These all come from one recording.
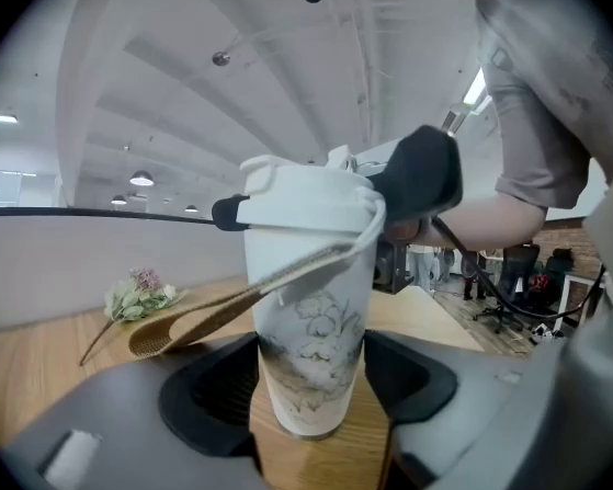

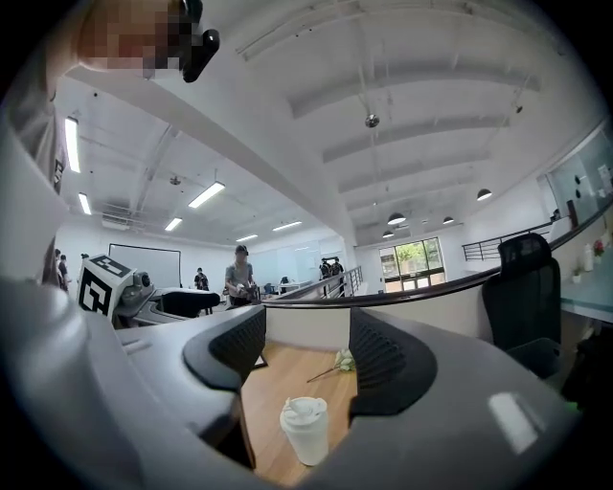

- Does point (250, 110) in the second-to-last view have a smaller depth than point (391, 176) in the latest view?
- Yes.
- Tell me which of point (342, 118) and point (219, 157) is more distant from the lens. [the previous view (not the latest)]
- Point (219, 157).
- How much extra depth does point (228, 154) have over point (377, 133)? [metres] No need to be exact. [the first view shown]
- 1.6 m.
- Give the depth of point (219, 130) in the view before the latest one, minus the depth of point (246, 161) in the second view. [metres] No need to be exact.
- 2.4 m.
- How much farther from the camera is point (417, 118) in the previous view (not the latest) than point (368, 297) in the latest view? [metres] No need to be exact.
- 1.8 m.
